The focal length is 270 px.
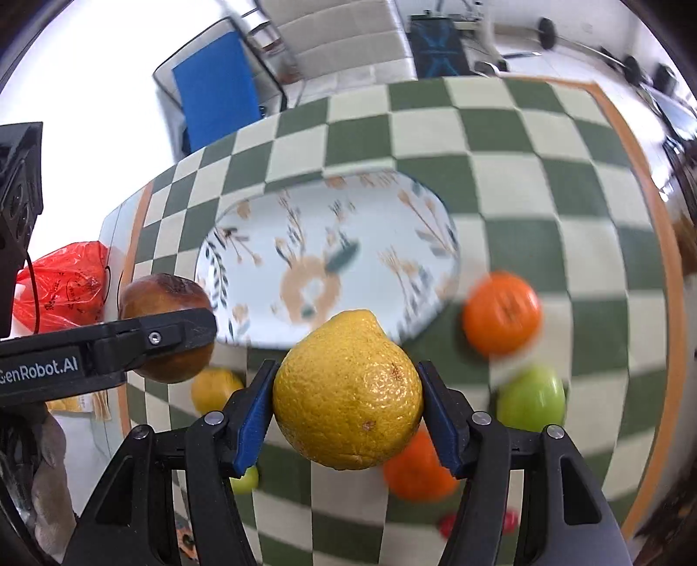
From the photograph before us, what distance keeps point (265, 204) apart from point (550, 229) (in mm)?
290

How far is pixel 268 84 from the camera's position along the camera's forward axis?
0.723 m

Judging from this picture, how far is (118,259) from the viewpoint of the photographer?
0.429 m

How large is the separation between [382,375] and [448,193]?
203 millimetres

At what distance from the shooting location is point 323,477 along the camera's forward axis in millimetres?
219

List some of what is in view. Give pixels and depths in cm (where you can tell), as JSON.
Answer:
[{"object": "green apple", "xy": [532, 398], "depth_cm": 14.1}, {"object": "green-and-cream checked cloth", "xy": [545, 183], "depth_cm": 19.5}, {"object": "yellow fruit", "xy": [215, 389], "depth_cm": 22.3}, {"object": "yellow lemon", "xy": [348, 389], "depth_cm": 8.4}, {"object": "red plastic bag", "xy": [65, 285]}]

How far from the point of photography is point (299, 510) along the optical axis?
219 millimetres

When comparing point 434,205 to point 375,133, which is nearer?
point 434,205

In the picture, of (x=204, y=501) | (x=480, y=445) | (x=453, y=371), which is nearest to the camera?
(x=204, y=501)

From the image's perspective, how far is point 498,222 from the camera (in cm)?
20.7

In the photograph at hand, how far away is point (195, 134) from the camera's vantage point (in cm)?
70.7

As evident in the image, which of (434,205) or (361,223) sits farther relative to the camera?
(361,223)

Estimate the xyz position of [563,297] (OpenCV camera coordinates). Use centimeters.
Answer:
(18.9, 0.2, 17.8)

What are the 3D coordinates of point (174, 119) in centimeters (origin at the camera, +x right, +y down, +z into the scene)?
(-68.1, -69.4, 72.4)

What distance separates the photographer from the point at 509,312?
15.8cm

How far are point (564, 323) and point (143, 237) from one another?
625 mm

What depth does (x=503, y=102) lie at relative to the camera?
8.57 inches
